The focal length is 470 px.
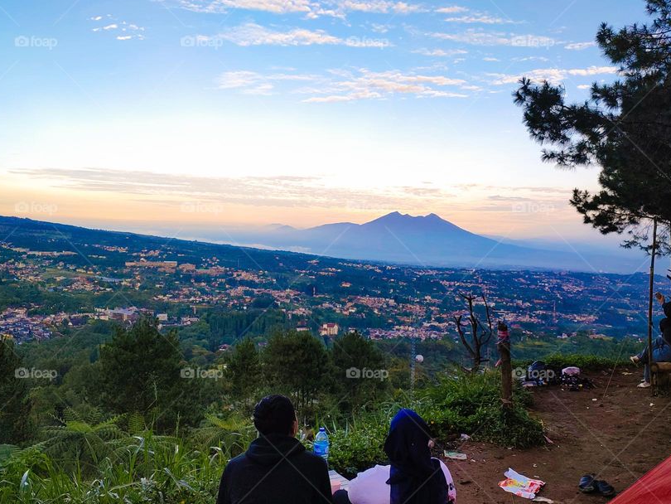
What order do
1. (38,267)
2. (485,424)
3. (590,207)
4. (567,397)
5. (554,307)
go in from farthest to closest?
(38,267) → (554,307) → (590,207) → (567,397) → (485,424)

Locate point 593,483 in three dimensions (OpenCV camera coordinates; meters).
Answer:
(2.60, 2.34, 4.65)

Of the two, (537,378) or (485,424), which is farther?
(537,378)

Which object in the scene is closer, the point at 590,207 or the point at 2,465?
the point at 2,465

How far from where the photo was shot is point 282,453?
8.12 ft

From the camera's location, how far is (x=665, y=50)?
896 centimetres

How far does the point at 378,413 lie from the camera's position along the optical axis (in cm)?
662

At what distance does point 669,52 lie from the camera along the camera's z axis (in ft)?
29.6

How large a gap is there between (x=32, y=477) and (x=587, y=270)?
3347cm

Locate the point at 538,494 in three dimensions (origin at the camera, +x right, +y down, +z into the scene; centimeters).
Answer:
(203, 242, 462)

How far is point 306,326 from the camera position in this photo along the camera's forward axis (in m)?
19.9

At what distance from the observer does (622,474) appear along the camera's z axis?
4870 millimetres

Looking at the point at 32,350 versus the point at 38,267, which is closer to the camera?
the point at 32,350

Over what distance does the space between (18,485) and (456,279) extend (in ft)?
56.4

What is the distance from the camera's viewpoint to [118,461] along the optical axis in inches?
160

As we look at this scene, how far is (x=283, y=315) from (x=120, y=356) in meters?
6.78

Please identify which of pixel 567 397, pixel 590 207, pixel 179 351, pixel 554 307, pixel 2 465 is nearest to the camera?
pixel 2 465

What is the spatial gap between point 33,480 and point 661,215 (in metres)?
9.78

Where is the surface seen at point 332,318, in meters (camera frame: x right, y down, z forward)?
(-0.12, 3.02, 21.30)

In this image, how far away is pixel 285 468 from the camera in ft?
8.04

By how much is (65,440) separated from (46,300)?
705 inches

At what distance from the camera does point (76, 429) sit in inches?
240

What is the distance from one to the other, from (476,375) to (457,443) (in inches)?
68.6
